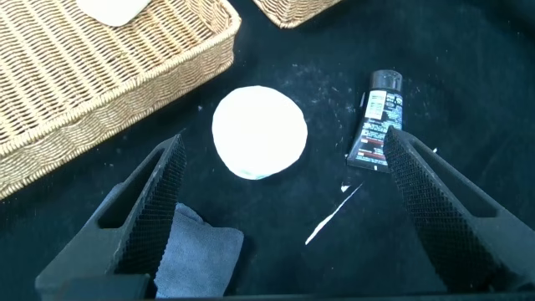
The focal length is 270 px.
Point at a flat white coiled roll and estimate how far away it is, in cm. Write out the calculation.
Position in the image: (260, 132)
Edge pixels: (215, 145), (303, 115)
Apparent size = sqrt((303 - 215)**2 + (145 - 115)**2) = 93 px
Real size ~ 10.5 cm
Distance = focal length * real size / apparent size = 270 * 10.5 / 93 = 30.5 cm
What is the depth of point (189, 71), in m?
0.297
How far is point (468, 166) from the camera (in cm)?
37.4
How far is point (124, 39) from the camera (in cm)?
33.2
